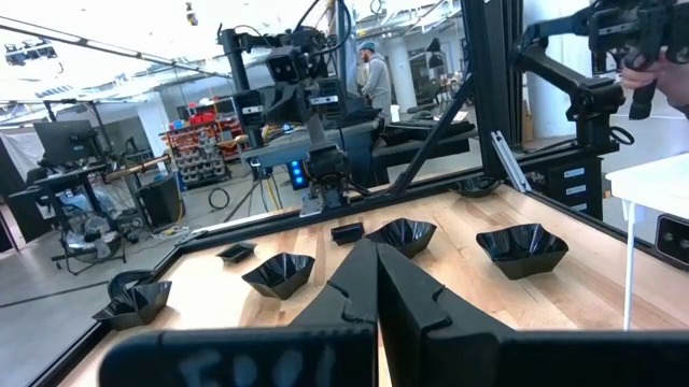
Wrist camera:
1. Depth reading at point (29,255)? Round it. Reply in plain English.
It's about 4.0 m away.
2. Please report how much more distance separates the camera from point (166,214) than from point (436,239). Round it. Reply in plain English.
The gap is 3.3 m.
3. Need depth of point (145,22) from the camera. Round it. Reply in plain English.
4.0 m or so.
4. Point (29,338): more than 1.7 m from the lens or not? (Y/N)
Y
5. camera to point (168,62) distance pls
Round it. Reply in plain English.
I'd estimate 4.2 m.
